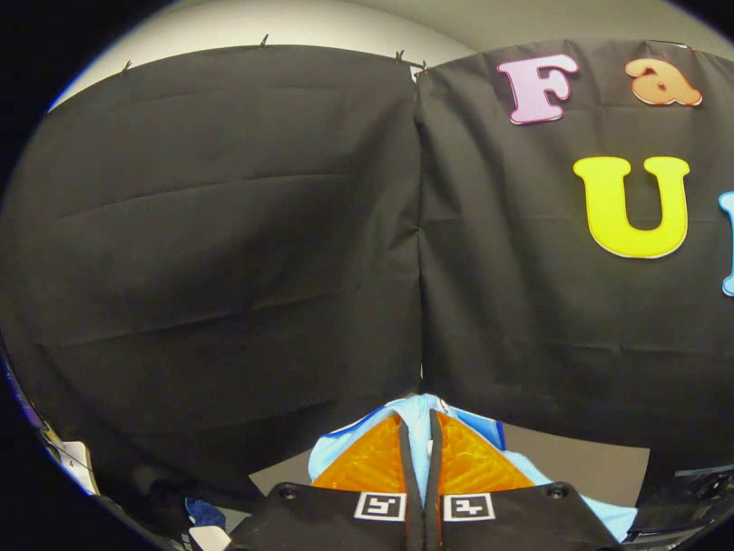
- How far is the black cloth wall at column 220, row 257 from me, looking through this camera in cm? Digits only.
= 65.4
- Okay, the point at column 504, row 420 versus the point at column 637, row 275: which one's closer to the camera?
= point at column 637, row 275
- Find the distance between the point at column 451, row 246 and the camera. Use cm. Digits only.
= 85.2
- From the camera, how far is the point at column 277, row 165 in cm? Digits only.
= 71.1
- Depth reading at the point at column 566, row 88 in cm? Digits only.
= 56.2
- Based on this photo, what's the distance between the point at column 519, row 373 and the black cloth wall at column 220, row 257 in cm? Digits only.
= 87.5
